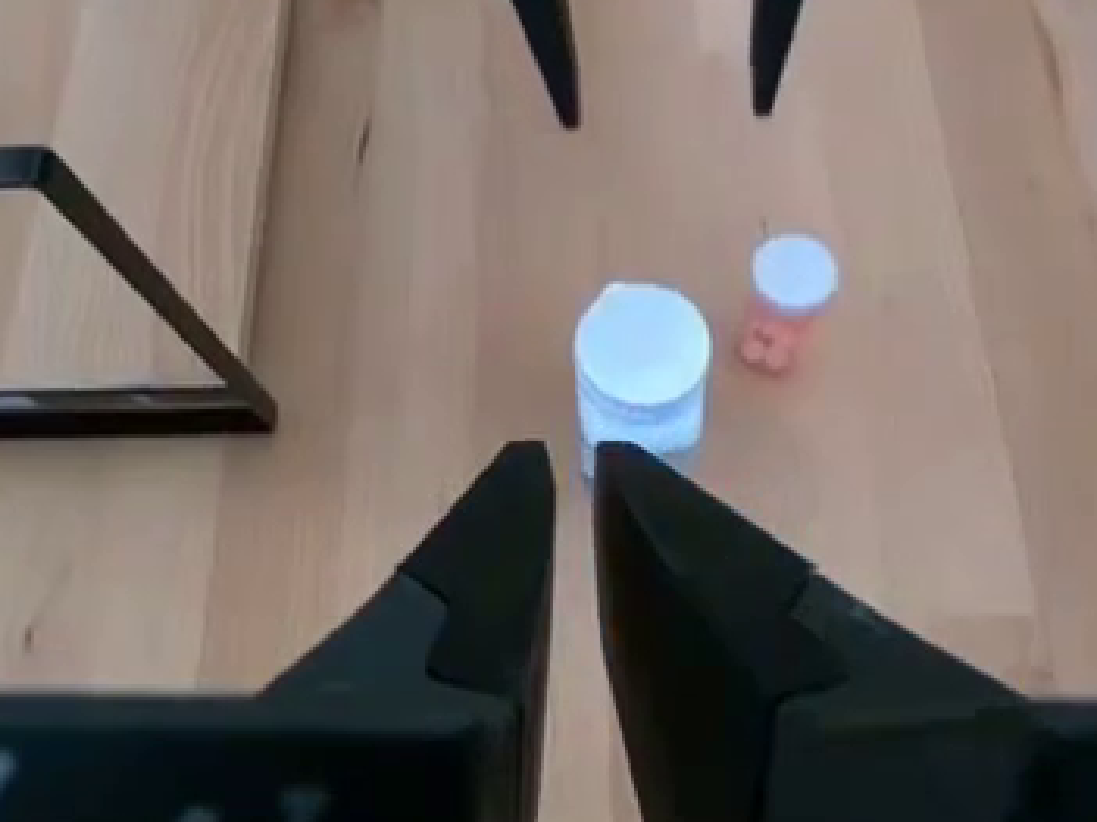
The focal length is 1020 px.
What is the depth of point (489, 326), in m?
0.394
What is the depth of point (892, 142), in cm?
41.0
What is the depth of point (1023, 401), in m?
0.359
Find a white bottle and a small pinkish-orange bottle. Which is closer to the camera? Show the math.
White bottle: pixel (645, 332), depth ≈ 29.3 cm
Small pinkish-orange bottle: pixel (792, 260), depth ≈ 32.3 cm
Comparison: 29.3 < 32.3
Closer: white bottle
